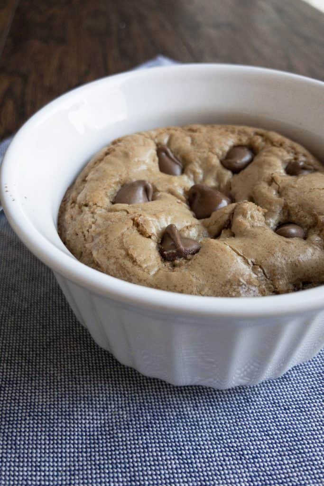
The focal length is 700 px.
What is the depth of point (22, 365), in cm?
19.2
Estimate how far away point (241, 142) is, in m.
0.222
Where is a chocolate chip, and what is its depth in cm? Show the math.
Pixel: (206, 200)
Edges: (188, 198), (229, 203)
Span in pixels = sqrt((229 - 188)^2 + (203 - 198)^2) = 41 px
True span: about 1.2 cm
Distance = focal length * true span / span in pixels = 700 * 1.2 / 41 = 20.5 cm
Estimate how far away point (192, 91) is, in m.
0.231
